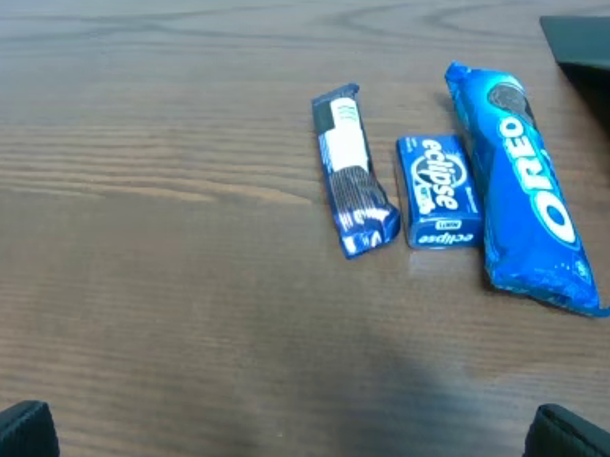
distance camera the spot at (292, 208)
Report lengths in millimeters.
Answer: 316 mm
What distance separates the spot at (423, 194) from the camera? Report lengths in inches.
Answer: 11 in
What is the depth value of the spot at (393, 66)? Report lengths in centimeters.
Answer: 43 cm
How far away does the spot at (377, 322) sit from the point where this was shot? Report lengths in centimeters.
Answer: 26 cm
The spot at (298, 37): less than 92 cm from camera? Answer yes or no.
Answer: yes
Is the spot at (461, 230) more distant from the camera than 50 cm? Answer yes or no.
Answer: no
